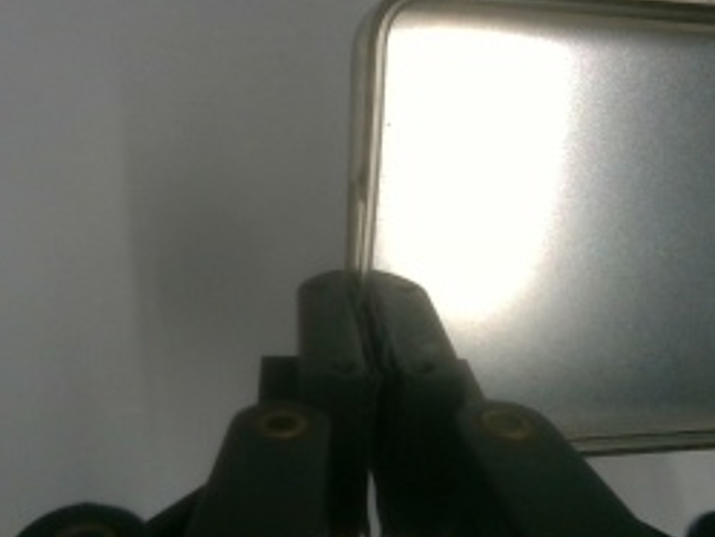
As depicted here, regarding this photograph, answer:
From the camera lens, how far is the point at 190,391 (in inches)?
6.67

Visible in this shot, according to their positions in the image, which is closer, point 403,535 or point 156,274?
point 403,535

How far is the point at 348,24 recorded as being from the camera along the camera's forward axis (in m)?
0.22

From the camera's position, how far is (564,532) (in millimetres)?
54

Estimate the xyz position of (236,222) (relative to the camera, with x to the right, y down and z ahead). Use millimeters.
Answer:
(-37, -14, 187)

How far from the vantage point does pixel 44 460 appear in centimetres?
15.1

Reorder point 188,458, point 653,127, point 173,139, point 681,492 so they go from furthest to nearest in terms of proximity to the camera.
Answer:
point 681,492 → point 173,139 → point 188,458 → point 653,127

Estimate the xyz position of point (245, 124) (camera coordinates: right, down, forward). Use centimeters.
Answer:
(-3.6, -4.6, 19.7)

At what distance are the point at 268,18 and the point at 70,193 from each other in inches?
3.57

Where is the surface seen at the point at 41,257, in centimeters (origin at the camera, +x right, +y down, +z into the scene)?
(-8.7, -0.3, 16.4)

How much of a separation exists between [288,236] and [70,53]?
0.09m

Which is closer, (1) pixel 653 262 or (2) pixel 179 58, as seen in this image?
(1) pixel 653 262

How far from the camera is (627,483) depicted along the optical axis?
0.21m

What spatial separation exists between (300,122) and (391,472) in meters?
0.15

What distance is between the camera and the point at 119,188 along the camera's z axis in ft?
0.58

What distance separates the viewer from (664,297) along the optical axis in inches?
4.43

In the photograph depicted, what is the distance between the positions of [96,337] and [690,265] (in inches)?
5.47

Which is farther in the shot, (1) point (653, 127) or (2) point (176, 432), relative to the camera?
(2) point (176, 432)

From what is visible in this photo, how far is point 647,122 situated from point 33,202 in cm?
15.0

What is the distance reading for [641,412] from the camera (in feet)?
0.39

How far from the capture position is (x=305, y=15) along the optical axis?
0.22 m

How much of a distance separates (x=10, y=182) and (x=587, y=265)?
0.15m

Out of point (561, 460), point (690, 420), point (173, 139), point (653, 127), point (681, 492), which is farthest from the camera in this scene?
point (681, 492)
